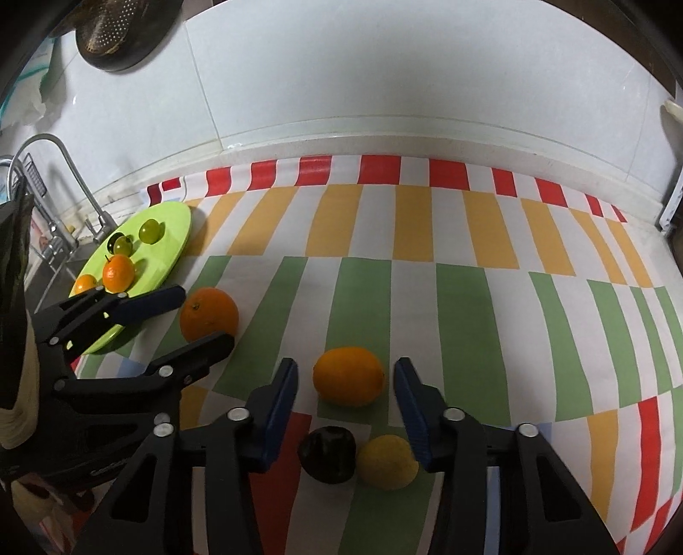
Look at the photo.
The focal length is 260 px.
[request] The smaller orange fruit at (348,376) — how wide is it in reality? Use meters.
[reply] Around 0.04 m
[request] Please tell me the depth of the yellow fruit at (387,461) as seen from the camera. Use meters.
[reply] Around 0.09 m
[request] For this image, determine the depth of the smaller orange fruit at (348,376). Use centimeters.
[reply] Around 12 cm
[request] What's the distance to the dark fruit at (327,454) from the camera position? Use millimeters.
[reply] Around 99 mm
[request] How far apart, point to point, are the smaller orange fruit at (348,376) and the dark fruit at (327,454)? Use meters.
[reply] Around 0.04 m
